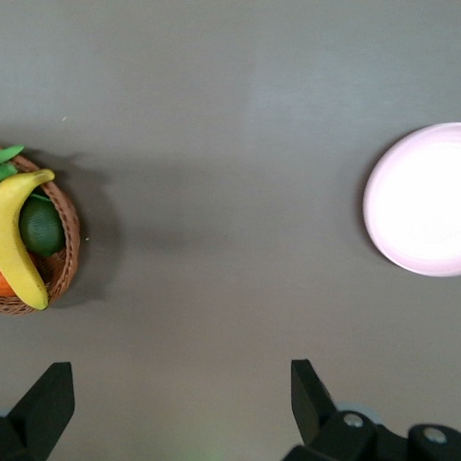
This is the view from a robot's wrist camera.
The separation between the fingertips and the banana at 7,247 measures 40 centimeters.
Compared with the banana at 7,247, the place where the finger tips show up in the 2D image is lower.
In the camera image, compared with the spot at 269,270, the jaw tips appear lower.
